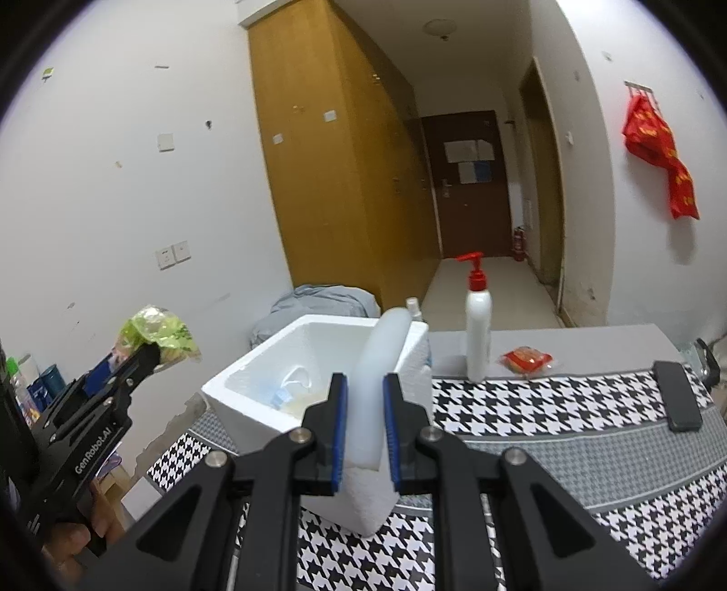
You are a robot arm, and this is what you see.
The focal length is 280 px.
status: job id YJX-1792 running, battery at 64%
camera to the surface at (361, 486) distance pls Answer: about 17.4 centimetres
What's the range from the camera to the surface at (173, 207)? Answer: about 95.6 centimetres
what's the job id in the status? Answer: YJX-1792
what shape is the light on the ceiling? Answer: round
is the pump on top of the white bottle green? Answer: no, the pump on the white bottle is red.
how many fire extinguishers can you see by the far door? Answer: just one
